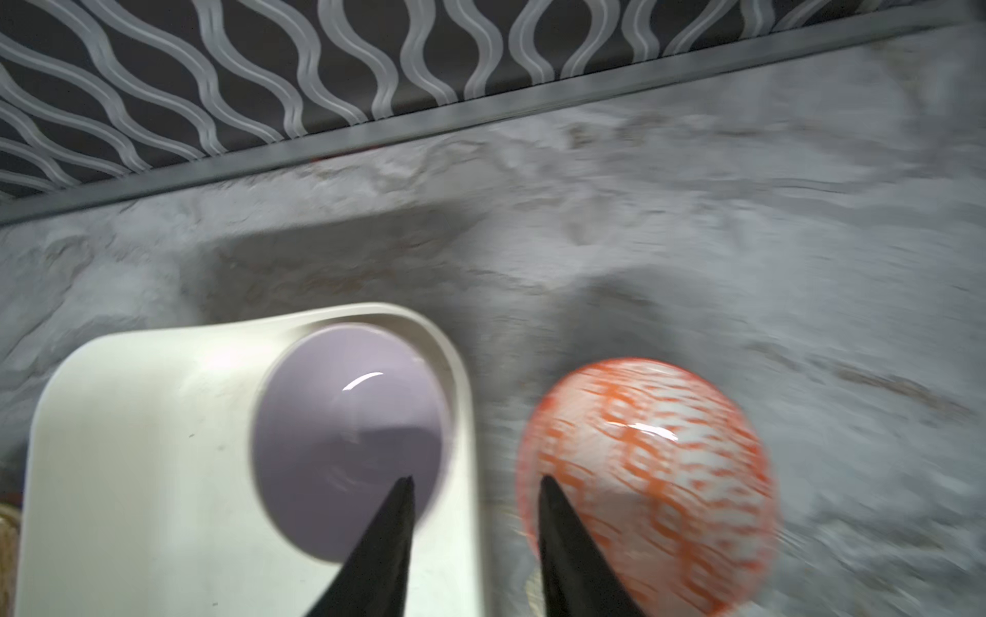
How far laterally do the gripper fingers have to travel to be aligned with the lilac bowl located at (347, 428)? Tell me briefly.
Estimate: 3.0 inches to the left.
Depth to the lilac bowl located at (347, 428), please. Tell me briefly.
Maybe 8.3 inches.
